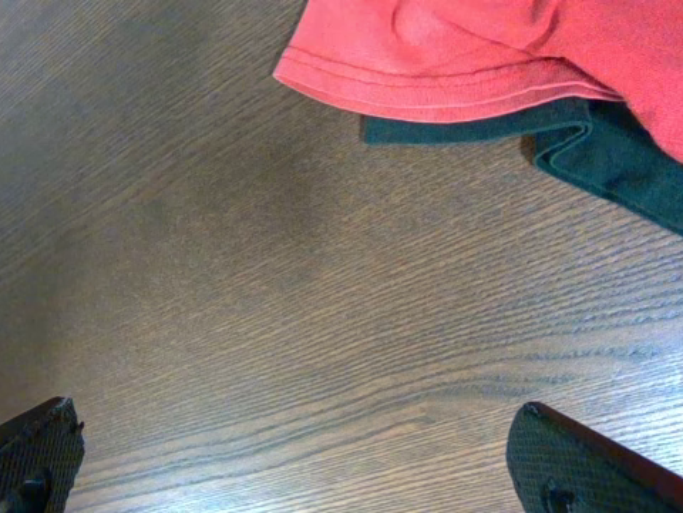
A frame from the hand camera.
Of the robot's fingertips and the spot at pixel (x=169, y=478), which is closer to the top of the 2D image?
The robot's fingertips are nearer the top of the 2D image than the spot at pixel (x=169, y=478).
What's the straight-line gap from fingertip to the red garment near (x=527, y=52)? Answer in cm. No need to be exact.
Around 18 centimeters, I'd say.
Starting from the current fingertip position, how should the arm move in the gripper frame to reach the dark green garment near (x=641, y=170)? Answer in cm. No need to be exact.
Looks like 14 centimeters to the right, 3 centimeters up and 11 centimeters forward.
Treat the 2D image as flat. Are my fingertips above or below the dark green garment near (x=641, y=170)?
The fingertips appear below the dark green garment near (x=641, y=170) in the 2D image.
